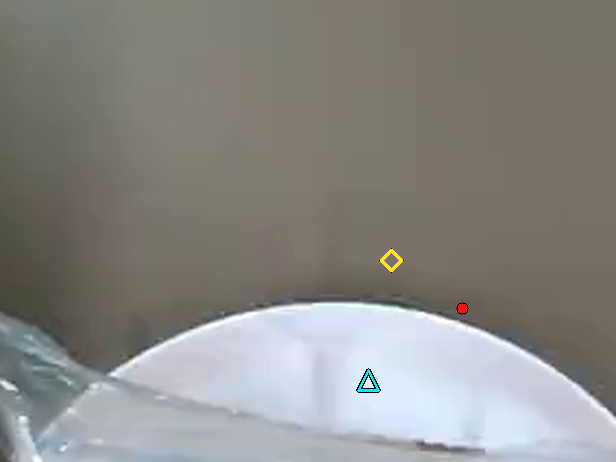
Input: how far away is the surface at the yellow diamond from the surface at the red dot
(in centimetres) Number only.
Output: 2.3
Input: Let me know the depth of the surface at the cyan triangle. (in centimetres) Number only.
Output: 20.6
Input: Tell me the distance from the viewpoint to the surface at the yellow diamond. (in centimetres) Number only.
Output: 22.3
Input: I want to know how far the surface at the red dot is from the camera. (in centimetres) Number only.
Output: 21.8
